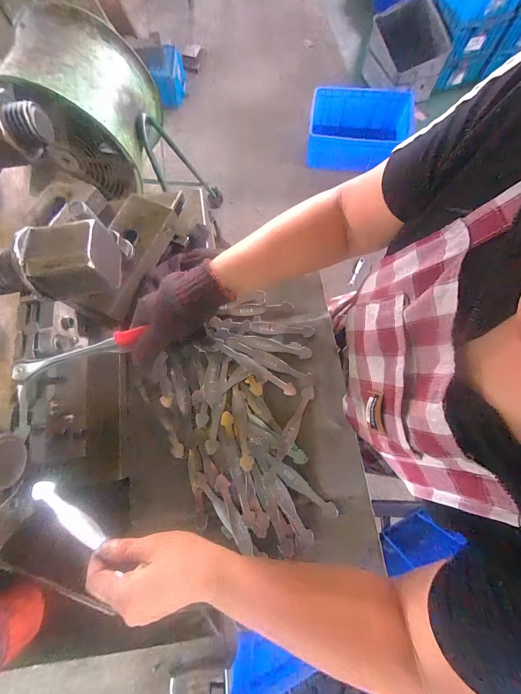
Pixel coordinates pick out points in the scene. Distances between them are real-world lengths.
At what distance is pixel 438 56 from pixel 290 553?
2.35 m

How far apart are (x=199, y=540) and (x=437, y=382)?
0.903ft

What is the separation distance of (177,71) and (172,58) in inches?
2.27

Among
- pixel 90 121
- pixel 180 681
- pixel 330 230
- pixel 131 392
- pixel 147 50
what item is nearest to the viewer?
pixel 330 230

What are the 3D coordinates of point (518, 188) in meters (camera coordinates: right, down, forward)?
(0.170, -0.105, 0.184)

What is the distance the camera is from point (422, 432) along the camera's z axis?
242mm

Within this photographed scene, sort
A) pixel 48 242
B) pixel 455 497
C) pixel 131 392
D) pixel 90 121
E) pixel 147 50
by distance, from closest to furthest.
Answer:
pixel 48 242
pixel 455 497
pixel 131 392
pixel 90 121
pixel 147 50

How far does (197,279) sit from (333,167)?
1657 mm

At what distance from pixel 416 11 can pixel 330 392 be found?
7.704ft

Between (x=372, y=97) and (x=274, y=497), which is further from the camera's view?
(x=372, y=97)

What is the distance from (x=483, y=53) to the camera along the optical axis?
1532 mm

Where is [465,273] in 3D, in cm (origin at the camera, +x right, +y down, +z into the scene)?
(15.2, -5.5, 21.0)

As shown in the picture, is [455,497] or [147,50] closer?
[455,497]

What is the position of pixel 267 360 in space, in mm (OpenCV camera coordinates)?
(12, 20, 443)

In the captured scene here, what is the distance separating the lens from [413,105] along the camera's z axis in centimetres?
163.8

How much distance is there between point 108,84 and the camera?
2.527 ft

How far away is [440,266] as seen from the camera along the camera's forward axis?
22.9 centimetres

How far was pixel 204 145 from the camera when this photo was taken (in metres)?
1.70

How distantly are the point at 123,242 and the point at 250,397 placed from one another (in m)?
0.30

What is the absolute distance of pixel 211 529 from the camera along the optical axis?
1.339 ft

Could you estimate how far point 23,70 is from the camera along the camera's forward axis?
2.189ft

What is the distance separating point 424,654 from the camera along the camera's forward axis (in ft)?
0.85

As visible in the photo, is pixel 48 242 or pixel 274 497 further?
pixel 274 497
